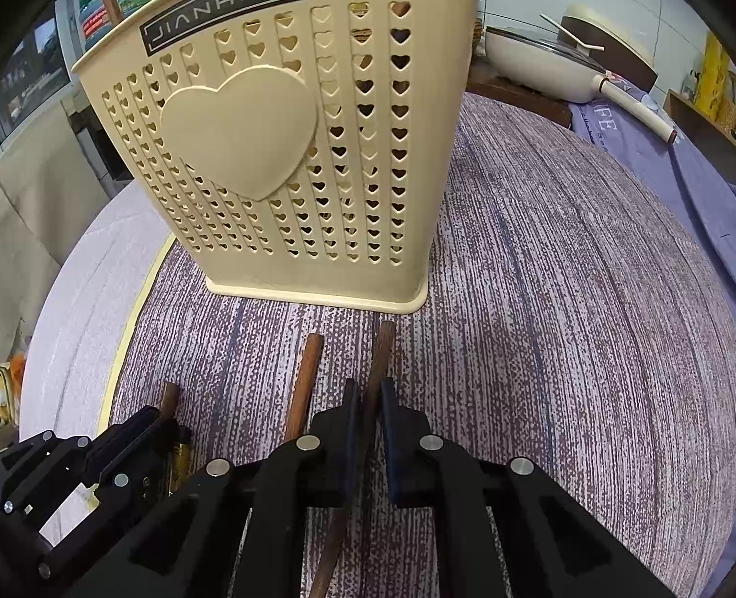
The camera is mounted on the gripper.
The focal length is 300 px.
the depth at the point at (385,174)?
About 3.4 in.
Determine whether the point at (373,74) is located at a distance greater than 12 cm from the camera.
No.
